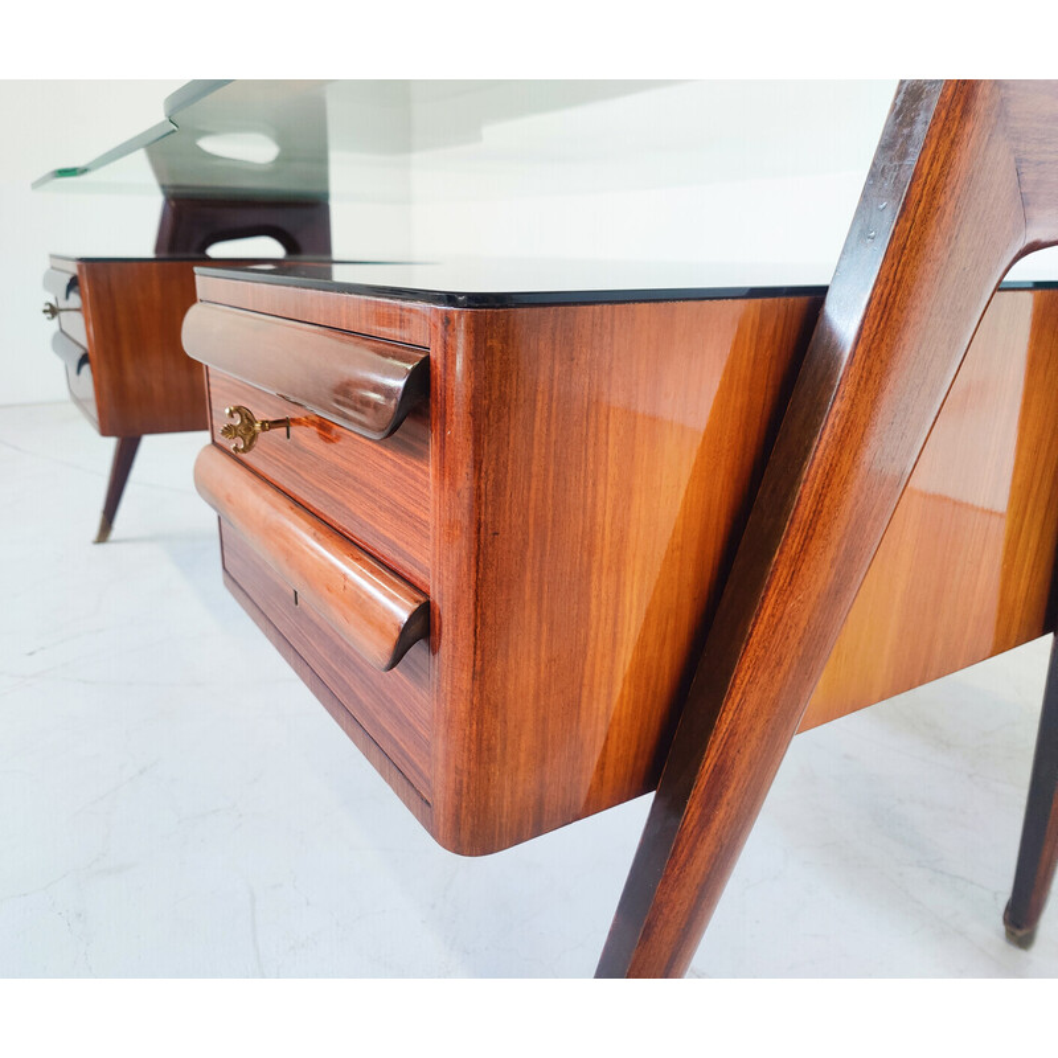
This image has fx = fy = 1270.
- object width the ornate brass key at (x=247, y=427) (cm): 3
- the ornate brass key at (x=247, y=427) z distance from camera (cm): 91
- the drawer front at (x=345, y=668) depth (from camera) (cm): 97
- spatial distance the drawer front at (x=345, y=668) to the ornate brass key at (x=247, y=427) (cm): 20
